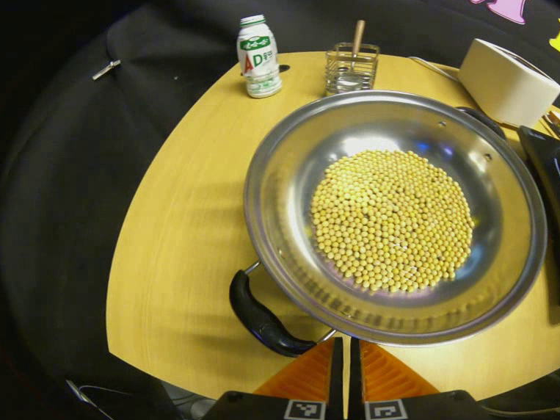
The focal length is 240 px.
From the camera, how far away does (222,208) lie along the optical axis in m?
0.272

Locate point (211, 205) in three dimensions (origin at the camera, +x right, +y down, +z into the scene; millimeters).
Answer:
(-84, -7, 278)

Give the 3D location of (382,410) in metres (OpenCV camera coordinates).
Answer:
(0.028, 0.077, 0.046)

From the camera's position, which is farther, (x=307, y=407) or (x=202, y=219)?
(x=202, y=219)

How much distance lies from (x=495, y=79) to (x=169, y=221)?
58.4 cm

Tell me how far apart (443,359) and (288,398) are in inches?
6.87

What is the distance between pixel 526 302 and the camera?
0.421 ft

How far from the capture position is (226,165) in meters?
0.310

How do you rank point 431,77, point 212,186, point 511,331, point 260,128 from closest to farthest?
point 511,331 < point 212,186 < point 260,128 < point 431,77

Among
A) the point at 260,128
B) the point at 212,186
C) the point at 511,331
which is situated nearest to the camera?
the point at 511,331

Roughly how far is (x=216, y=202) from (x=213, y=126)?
178 mm

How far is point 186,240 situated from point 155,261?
5.3 cm

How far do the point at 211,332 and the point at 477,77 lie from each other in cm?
65.4

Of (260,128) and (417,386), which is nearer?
(417,386)

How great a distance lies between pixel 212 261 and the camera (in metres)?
0.239

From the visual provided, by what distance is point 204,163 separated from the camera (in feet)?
1.057

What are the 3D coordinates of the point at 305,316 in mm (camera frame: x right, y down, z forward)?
(18, 106, 188)

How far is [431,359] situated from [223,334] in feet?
0.659

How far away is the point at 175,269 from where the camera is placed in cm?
24.2

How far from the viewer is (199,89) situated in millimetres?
684

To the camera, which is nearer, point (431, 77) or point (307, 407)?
point (307, 407)

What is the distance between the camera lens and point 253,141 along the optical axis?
0.329 meters

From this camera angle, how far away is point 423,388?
0.182 feet
